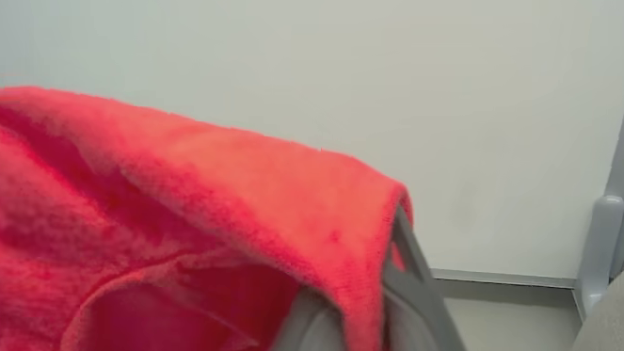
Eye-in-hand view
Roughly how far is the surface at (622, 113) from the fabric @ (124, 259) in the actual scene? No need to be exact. That's roughly 64 cm.
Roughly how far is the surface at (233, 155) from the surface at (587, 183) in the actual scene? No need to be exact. That's roughly 65 cm.
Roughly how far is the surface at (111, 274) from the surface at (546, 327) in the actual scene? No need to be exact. That's roughly 76 cm.
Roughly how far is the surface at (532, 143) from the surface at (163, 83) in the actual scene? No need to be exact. That's roughly 54 cm.
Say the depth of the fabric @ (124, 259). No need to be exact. Roughly 12 cm.
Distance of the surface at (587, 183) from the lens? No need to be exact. 62 cm.
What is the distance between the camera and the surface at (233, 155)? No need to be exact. The camera is 10 cm from the surface at (233, 155).
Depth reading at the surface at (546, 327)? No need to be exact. Maybe 71 cm.
